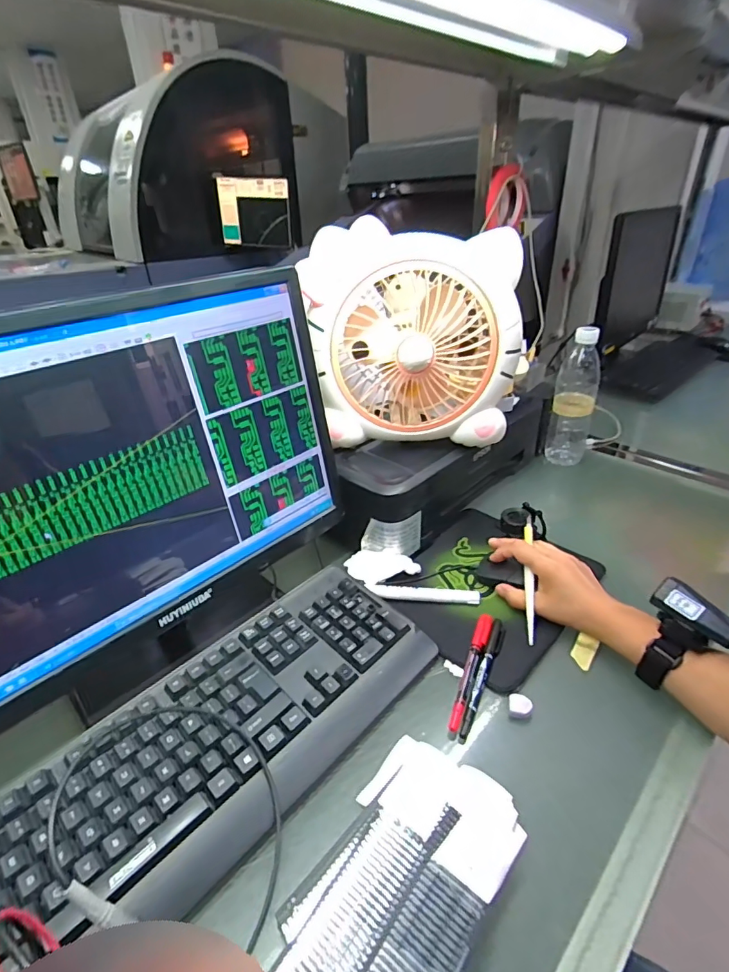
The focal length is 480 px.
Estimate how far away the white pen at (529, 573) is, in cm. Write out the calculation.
Edges: (530, 514), (529, 645)
True size across the view ≈ 15.1 cm
Apparent size = √((530 - 529)² + (645 - 514)²) = 131 px
Depth = focal length × true size / apparent size = 480 × 15.1 / 131 = 55.3 cm
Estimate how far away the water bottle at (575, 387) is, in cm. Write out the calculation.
Edges: (587, 326), (563, 466)
True size across the view ≈ 24.8 cm
Apparent size = √((587 - 563)² + (466 - 326)²) = 142 px
Depth = focal length × true size / apparent size = 480 × 24.8 / 142 = 83.8 cm
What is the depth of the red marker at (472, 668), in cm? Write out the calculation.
Edges: (488, 614), (448, 738)
True size across the view ≈ 13.2 cm
Apparent size = √((488 - 448)² + (738 - 614)²) = 130 px
Depth = focal length × true size / apparent size = 480 × 13.2 / 130 = 48.7 cm
